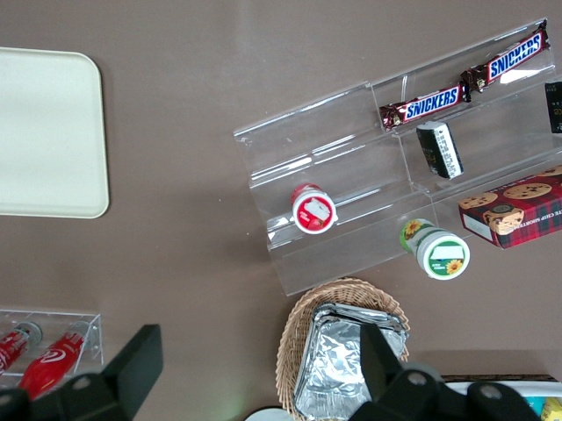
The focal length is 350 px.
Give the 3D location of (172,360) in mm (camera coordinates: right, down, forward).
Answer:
(-216, 291, 664)

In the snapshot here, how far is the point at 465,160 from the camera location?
57.7 centimetres

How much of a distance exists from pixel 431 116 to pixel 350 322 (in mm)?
346

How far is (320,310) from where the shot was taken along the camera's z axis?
1.917ft

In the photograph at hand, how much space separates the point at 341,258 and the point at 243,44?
0.353m

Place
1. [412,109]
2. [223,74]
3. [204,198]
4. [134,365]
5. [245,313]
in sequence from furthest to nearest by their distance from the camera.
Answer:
1. [245,313]
2. [204,198]
3. [223,74]
4. [412,109]
5. [134,365]

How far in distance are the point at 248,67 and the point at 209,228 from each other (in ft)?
0.887

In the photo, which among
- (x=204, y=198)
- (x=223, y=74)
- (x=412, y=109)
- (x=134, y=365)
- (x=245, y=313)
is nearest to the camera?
(x=134, y=365)

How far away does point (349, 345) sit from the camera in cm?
56.9

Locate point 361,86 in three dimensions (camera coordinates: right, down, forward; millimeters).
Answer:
(117, -191, 547)

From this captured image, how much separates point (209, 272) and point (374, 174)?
1.101ft

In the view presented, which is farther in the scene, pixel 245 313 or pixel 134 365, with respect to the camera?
pixel 245 313

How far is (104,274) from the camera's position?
0.620 metres

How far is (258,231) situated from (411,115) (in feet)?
1.005

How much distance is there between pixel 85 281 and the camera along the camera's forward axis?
623 mm

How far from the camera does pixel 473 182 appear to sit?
536 millimetres

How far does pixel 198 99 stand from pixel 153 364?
0.483m

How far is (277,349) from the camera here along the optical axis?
2.166 ft

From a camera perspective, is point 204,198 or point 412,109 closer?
point 412,109

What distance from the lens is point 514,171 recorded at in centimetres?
56.7

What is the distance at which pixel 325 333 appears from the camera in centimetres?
56.7

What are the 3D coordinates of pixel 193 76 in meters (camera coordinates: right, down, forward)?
(-0.143, -0.203, 0.538)

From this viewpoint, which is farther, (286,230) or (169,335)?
(169,335)
